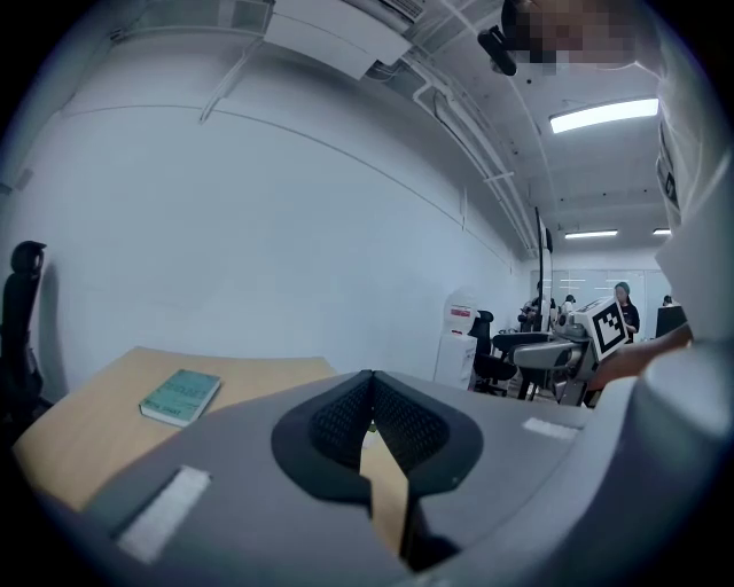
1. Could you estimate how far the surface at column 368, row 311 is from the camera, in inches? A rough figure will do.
46 inches
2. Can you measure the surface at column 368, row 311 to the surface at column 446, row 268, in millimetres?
1031 millimetres
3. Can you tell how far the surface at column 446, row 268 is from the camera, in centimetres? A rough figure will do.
170 centimetres
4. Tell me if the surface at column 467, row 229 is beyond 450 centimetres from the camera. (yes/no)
no
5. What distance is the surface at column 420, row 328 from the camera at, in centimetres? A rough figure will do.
150 centimetres
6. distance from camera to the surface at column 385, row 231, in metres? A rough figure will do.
1.24 metres
